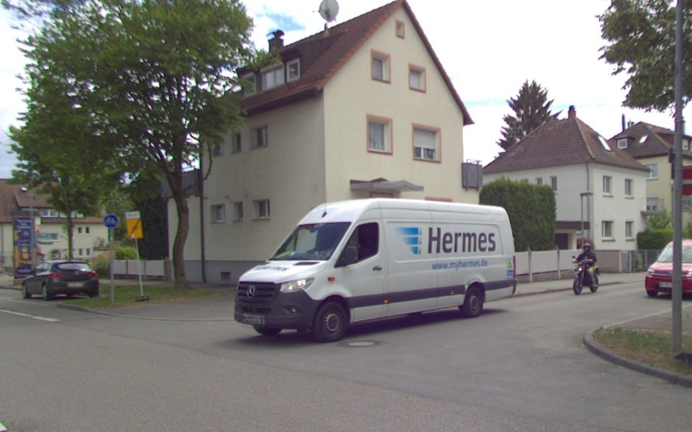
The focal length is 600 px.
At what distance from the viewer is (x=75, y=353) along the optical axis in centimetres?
1034

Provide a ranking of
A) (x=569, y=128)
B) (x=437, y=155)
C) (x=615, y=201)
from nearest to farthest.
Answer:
(x=437, y=155), (x=615, y=201), (x=569, y=128)

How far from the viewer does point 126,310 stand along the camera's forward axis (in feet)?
60.3

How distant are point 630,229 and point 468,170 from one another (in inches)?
718

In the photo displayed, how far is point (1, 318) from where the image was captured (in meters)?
17.4

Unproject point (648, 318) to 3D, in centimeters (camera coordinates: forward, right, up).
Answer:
(1232, 660, -217)

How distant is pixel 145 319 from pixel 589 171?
2786 centimetres

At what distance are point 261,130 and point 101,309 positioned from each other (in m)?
9.69

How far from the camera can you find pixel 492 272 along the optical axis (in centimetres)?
1391

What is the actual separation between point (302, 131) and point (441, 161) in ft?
21.0

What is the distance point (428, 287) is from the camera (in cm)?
1226

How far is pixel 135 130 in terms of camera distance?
19.5 metres

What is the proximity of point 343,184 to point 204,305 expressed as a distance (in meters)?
6.57

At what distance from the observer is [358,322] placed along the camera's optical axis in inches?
431

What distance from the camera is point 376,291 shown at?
11.2 meters

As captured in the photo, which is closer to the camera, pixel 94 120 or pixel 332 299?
pixel 332 299

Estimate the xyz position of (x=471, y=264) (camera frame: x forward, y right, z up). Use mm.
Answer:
(13350, 2845, -1052)

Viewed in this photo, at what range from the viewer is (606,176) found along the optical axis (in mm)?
35883

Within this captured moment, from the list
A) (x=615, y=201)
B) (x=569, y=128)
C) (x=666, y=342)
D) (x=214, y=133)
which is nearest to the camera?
(x=666, y=342)

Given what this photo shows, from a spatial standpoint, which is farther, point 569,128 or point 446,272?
point 569,128

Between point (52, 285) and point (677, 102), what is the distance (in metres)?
22.3

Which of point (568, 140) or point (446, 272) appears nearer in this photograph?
point (446, 272)

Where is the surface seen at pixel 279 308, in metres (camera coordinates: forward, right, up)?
(10.14, -1.08, -1.49)
